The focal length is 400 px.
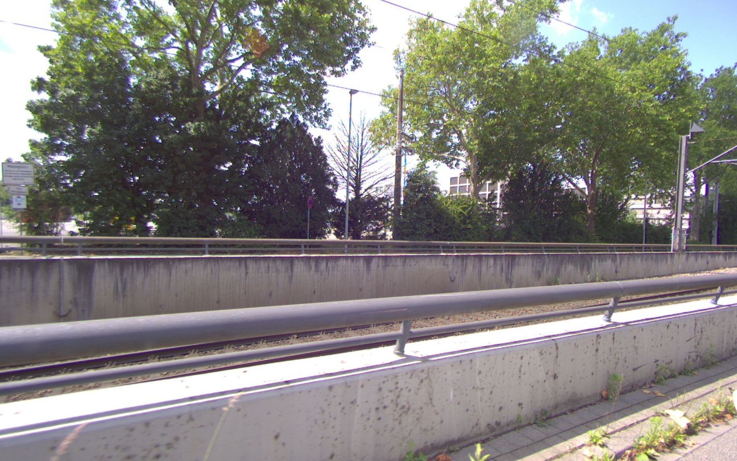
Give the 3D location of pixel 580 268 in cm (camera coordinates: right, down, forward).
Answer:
(909, 157, 1694)

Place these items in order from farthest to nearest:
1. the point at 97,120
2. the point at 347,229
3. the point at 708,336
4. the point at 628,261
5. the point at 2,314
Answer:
the point at 347,229 → the point at 628,261 → the point at 97,120 → the point at 2,314 → the point at 708,336

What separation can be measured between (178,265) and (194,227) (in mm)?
10782

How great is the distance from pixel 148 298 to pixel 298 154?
13.9m

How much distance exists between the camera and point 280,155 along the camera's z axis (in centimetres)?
2028

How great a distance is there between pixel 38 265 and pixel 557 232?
3529 cm

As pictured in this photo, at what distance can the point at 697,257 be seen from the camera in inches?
917

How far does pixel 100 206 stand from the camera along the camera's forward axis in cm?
1703

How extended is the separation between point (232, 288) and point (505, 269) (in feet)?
31.5

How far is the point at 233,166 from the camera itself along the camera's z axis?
19.4 m

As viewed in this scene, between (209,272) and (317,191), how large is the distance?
13331mm

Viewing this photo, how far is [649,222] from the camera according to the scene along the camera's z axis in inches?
1654

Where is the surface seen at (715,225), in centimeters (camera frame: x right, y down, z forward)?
(4435, -64, 5065)

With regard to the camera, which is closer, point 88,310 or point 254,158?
point 88,310

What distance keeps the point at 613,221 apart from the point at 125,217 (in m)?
39.4

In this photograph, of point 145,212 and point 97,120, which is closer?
point 97,120

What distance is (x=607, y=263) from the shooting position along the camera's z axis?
1807 cm

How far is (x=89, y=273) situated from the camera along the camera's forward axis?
800 cm

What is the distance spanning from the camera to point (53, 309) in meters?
7.70

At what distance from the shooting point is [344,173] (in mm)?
26117

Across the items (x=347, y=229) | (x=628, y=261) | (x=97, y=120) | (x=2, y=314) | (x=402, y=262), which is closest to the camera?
(x=2, y=314)

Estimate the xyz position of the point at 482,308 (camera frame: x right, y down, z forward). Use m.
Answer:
(3.29, 2.17, 11.38)

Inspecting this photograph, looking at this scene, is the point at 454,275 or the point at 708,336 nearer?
the point at 708,336
